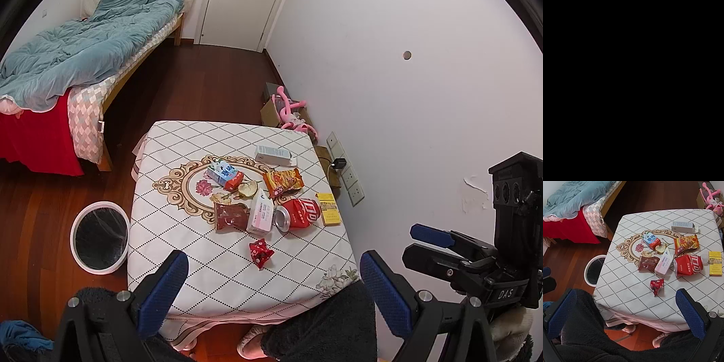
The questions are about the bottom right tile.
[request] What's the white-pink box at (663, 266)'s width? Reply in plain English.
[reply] The white-pink box at (663, 266) measures 1.8 inches across.
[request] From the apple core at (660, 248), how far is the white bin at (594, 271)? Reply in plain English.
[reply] The actual distance between the apple core at (660, 248) and the white bin at (594, 271) is close to 24.5 inches.
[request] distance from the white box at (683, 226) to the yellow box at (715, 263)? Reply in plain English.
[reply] The straight-line distance between the white box at (683, 226) and the yellow box at (715, 263) is 8.8 inches.
